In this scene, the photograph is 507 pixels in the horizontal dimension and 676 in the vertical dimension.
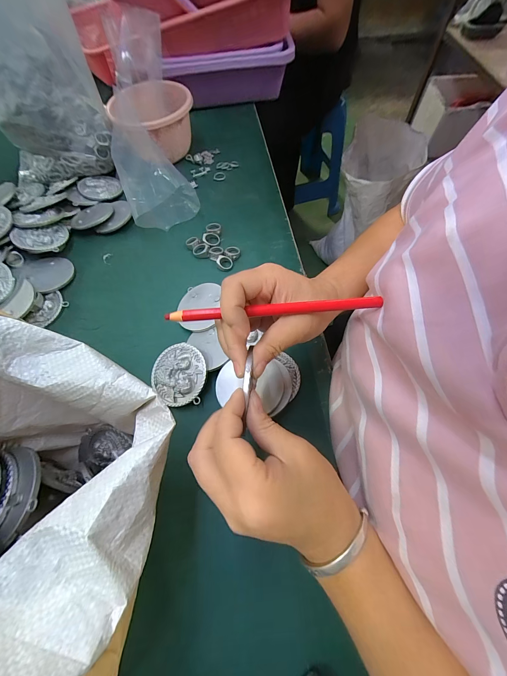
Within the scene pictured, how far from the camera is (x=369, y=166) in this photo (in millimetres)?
991

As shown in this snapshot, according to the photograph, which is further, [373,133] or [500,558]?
[373,133]

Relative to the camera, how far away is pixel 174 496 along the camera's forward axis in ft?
0.956

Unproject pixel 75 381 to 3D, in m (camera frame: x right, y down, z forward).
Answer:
(-0.116, 0.028, 0.179)

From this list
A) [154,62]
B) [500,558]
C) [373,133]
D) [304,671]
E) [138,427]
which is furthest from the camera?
[373,133]

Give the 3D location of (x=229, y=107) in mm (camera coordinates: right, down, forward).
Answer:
(-54, -528, 608)

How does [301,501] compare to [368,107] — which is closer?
[301,501]

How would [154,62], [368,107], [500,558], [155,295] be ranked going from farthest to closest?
[368,107] → [154,62] → [155,295] → [500,558]

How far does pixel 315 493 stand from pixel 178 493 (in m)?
0.192

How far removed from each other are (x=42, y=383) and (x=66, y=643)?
0.429 feet

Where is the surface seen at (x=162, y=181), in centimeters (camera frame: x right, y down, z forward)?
(-13.2, -22.9, 39.1)

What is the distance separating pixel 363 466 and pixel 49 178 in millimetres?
661

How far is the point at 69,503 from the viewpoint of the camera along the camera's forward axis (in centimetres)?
15.3

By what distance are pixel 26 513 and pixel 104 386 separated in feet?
0.384

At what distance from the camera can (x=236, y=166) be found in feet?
1.696

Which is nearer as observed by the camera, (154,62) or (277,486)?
(277,486)

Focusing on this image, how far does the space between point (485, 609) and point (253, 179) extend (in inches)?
22.33

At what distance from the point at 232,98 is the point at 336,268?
0.582 m

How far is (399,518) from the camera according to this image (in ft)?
0.540

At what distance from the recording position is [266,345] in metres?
0.211

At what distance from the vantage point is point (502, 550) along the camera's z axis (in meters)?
0.115

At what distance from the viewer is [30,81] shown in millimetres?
399

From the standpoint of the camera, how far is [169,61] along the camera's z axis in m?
0.497
